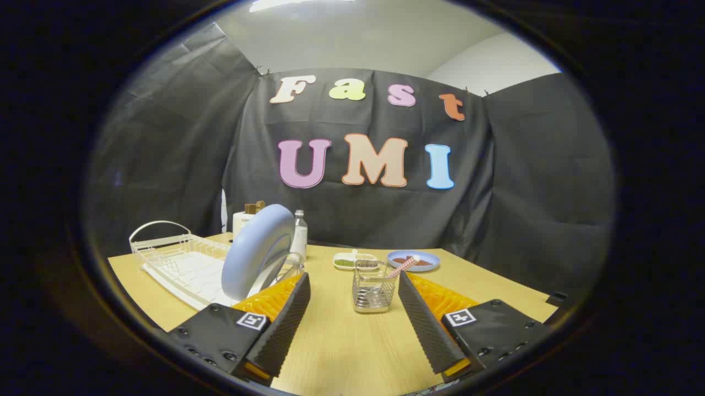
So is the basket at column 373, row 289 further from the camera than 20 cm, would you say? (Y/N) Y
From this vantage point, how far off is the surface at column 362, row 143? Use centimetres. About 95.2 cm
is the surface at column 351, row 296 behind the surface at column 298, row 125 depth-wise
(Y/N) N
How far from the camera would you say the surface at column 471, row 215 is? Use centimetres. About 96.0 cm
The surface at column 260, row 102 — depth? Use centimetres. About 86.7 cm
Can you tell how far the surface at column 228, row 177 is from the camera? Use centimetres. About 89.3 cm
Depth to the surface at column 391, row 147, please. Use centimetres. About 96.0 cm
